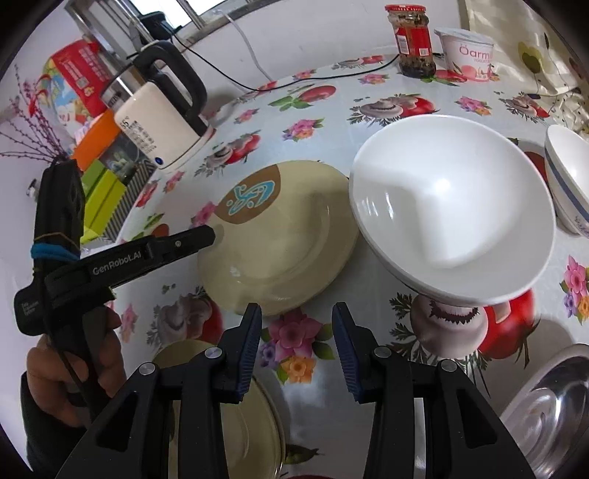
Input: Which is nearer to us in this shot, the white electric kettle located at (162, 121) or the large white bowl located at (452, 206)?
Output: The large white bowl.
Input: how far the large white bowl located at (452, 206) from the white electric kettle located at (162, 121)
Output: 42.9 cm.
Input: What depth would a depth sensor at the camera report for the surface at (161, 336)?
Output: 20.0 cm.
